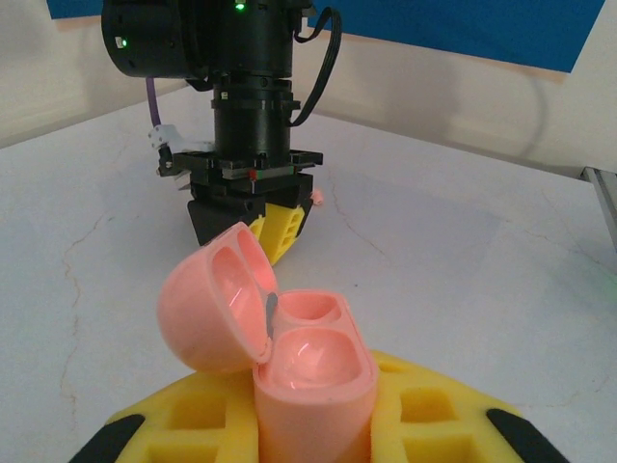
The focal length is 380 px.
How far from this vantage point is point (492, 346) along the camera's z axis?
11.27 inches

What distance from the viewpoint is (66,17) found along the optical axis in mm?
524

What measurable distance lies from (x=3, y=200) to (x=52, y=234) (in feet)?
0.294

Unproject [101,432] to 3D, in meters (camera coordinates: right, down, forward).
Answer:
(-0.032, 0.031, 0.058)

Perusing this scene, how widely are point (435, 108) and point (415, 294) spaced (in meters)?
0.424

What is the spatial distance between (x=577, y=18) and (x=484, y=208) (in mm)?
305

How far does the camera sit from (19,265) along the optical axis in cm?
31.1

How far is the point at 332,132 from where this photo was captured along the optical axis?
0.606 m

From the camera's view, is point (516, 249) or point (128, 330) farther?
point (516, 249)

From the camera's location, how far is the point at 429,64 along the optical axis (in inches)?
23.90

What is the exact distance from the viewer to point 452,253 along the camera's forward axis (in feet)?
1.238

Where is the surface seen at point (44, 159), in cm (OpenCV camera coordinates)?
(-32.0, -8.6, 45.5)

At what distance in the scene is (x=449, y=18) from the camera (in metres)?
0.565

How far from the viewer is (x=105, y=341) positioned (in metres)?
0.260

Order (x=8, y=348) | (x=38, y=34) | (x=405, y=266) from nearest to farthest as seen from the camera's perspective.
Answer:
(x=8, y=348) < (x=405, y=266) < (x=38, y=34)

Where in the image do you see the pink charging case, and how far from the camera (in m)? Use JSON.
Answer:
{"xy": [312, 371], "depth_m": 0.066}

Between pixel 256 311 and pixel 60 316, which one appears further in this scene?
pixel 60 316

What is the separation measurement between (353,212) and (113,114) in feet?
1.387
